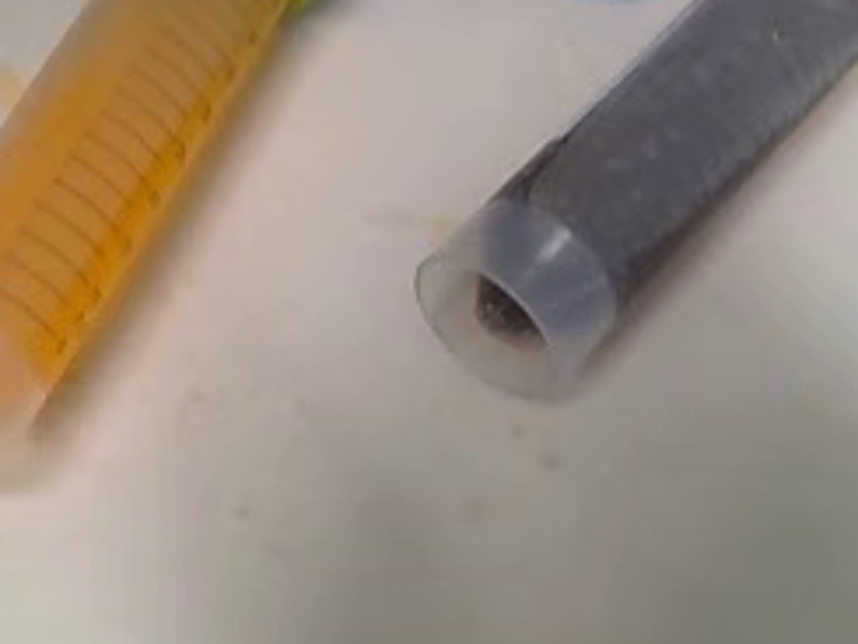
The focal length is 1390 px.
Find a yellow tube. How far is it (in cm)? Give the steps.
Position in the image: (61, 211)
Endpoints: (19, 108), (173, 206)
Span in the image = √((173 − 19)² + (206 − 108)²) = 183 px
True span ≈ 2.9 cm
Distance from the camera = focal length × true span / span in the image = 1390 × 2.9 / 183 = 22.0 cm
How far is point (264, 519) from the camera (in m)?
0.205
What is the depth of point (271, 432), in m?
0.213
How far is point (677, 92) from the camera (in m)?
0.229
